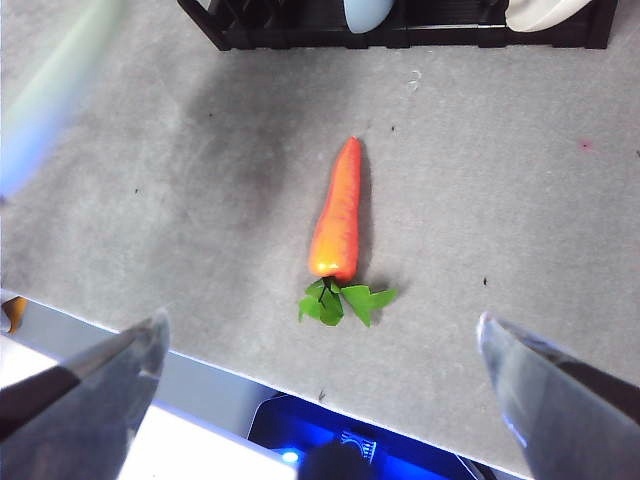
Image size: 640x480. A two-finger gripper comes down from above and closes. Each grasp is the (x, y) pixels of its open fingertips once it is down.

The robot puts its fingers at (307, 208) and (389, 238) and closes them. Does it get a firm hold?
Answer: Yes

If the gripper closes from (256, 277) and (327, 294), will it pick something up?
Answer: No

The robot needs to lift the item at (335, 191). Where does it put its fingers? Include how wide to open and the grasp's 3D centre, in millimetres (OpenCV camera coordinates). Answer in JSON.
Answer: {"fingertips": [[308, 244], [375, 252]], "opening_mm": 64, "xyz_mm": [12, 9, 398]}

